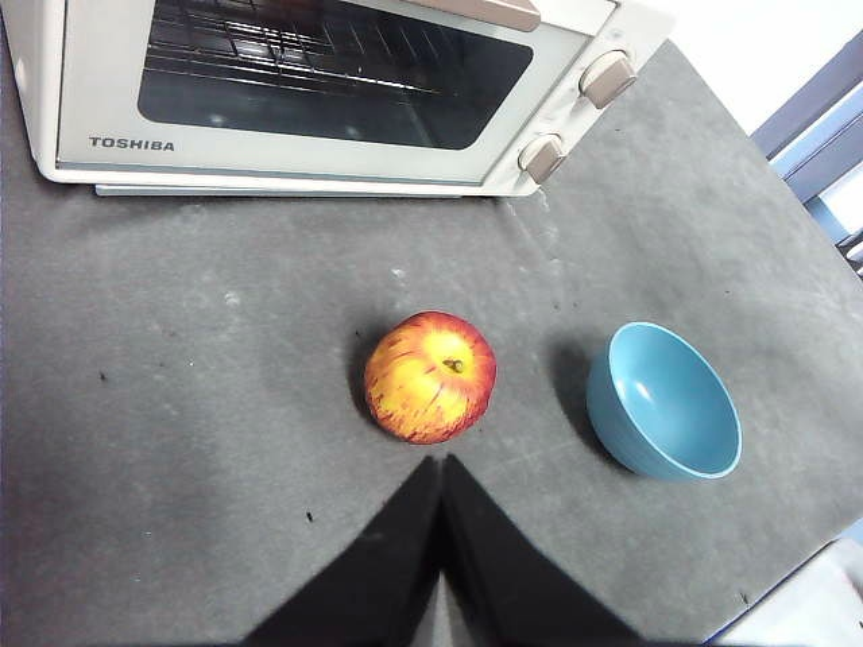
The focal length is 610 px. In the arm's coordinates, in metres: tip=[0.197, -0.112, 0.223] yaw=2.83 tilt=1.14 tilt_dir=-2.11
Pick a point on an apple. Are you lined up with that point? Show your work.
Apple: at (429, 379)
Spot straight below the gripper: below the picture
Offset right in the picture ~ 0.061 m
Offset up in the picture ~ 0.138 m
Picture right, in the arm's axes = (cos(yaw), sin(yaw)) = (cos(2.83), sin(2.83)) = (-0.952, 0.307)
Picture up, in the arm's axes = (-sin(yaw), cos(yaw)) = (-0.307, -0.952)
Move = offset right * picture right + offset up * picture up = 0.061 * (-0.952, 0.307) + 0.138 * (-0.307, -0.952) = (-0.100, -0.113) m
Goal = tip + move = (0.197, -0.112) + (-0.100, -0.113) = (0.097, -0.225) m
Length of the move = sqrt((-0.100)**2 + (-0.113)**2) = 0.151 m
Lined up (within 0.02 m)? 0.151 >= 0.02, so no
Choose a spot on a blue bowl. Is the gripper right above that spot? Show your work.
Blue bowl: at (664, 399)
Spot straight below the gripper: below the picture
Offset right in the picture ~ 0.286 m
Offset up in the picture ~ 0.221 m
Picture right, in the arm's axes = (cos(yaw), sin(yaw)) = (cos(2.83), sin(2.83)) = (-0.952, 0.307)
Picture up, in the arm's axes = (-sin(yaw), cos(yaw)) = (-0.307, -0.952)
Move = offset right * picture right + offset up * picture up = 0.286 * (-0.952, 0.307) + 0.221 * (-0.307, -0.952) = (-0.340, -0.123) m
Goal = tip + move = (0.197, -0.112) + (-0.340, -0.123) = (-0.143, -0.235) m
Length of the move = sqrt((-0.340)**2 + (-0.123)**2) = 0.362 m
Lined up (within 0.02 m)? 0.362 >= 0.02, so no
